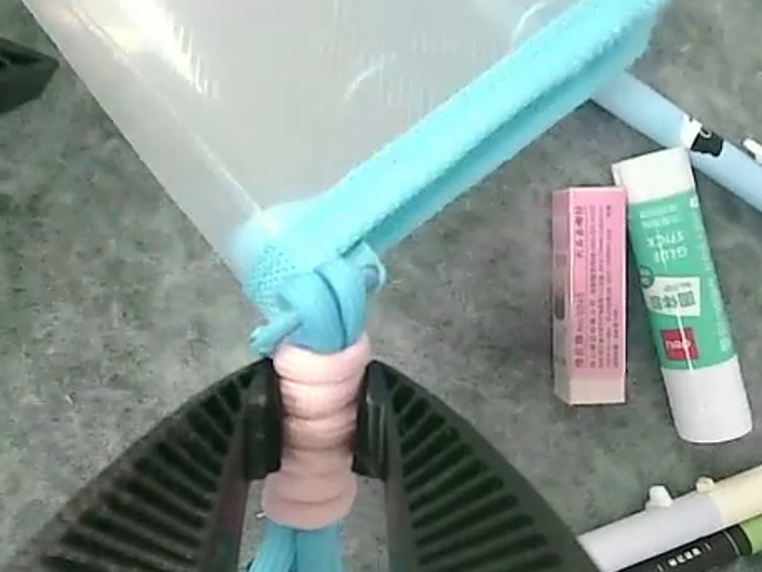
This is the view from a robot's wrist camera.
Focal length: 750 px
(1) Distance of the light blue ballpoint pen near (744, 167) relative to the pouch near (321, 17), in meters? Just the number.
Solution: 0.126
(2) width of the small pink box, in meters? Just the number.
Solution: 0.019
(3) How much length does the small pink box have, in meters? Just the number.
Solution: 0.059
